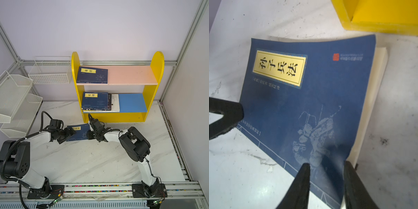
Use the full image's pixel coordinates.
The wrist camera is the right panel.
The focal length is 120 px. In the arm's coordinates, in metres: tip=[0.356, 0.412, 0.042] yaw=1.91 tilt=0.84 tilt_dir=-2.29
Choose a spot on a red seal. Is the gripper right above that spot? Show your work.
Red seal: pixel (335, 57)
Where the gripper would land: (327, 166)
Gap right in the image ~ 0.013 m
Gap up in the image ~ 0.091 m
Image right, in the arm's axes = (cos(yaw), sin(yaw)) = (cos(1.91), sin(1.91)) = (-0.333, 0.943)
Image up, in the arm's axes = (-sin(yaw), cos(yaw)) = (-0.943, -0.333)
Move = gap right * image right + gap up * image up = 0.013 * (-0.333, 0.943) + 0.091 * (-0.943, -0.333) = (-0.090, -0.018) m
Goal = tip + move = (0.356, 0.412) + (-0.090, -0.018) = (0.266, 0.394) m
Length of the move = sqrt((-0.090)**2 + (-0.018)**2) = 0.092 m
Lined up (within 0.02 m)? 0.092 >= 0.02, so no
